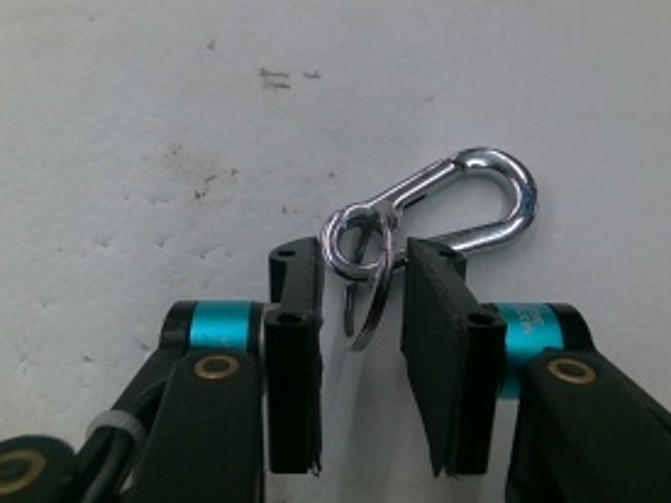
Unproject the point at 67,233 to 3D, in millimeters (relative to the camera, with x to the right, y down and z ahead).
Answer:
(-68, -5, 131)

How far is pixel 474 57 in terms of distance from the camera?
132 mm

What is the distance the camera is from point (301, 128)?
13.2 centimetres

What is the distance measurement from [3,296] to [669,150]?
162 mm

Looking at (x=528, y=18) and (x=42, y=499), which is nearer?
(x=42, y=499)

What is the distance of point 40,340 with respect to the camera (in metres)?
0.12

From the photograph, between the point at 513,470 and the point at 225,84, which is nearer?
the point at 513,470

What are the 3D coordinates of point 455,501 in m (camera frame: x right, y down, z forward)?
(0.024, 0.051, 0.107)

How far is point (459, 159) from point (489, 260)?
0.02 m

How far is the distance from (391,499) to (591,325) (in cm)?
5.5

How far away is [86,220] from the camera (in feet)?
0.43

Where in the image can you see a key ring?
(357, 242)

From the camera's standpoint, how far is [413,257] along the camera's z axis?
0.09m

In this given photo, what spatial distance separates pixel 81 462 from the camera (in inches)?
2.31

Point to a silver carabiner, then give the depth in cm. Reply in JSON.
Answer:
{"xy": [486, 196], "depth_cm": 12.2}

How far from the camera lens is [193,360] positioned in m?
0.07

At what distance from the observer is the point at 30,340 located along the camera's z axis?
0.408ft

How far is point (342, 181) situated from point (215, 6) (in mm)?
63

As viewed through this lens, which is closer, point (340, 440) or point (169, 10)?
point (340, 440)
